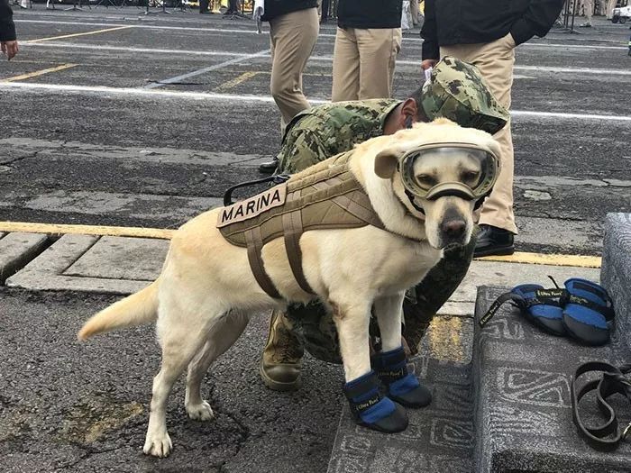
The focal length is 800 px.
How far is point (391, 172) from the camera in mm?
2160

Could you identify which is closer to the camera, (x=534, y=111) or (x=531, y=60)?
(x=534, y=111)

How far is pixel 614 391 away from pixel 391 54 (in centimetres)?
360

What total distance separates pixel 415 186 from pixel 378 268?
0.32 meters

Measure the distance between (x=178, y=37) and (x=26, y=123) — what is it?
9.77 meters

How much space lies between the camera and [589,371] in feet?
7.92

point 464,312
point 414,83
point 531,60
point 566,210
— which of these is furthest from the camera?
point 531,60

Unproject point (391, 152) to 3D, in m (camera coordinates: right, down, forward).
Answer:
(0.20, -0.22, 2.09)

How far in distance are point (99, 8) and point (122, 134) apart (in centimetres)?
2154

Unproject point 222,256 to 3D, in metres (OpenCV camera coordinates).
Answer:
(-0.30, 0.06, 2.52)

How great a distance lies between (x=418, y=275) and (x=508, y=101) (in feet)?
8.14

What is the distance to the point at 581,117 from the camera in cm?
864

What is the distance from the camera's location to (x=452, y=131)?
208 centimetres

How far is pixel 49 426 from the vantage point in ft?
9.14

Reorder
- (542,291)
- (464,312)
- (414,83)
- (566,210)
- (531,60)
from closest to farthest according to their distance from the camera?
(542,291) → (464,312) → (566,210) → (414,83) → (531,60)

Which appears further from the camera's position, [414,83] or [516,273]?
[414,83]

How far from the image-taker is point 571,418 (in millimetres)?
2188

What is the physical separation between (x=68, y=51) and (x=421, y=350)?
1146 centimetres

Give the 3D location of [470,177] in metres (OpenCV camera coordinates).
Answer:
(0.39, -0.15, 2.04)

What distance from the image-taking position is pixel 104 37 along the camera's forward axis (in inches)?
634

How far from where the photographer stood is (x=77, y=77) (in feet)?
34.5

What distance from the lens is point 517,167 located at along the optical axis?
6543 mm
